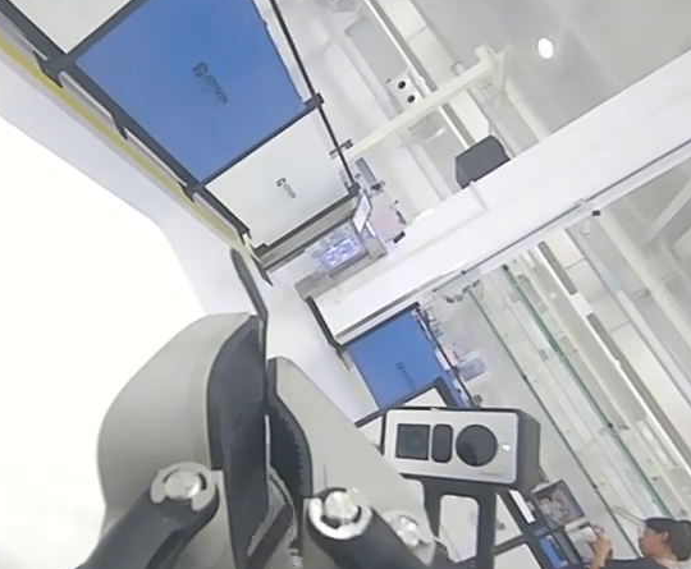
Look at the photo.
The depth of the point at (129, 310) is 1.7 feet.
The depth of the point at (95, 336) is 1.4 feet.
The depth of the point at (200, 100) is 9.2 feet.
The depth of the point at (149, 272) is 2.0 feet.
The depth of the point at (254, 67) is 9.3 feet.
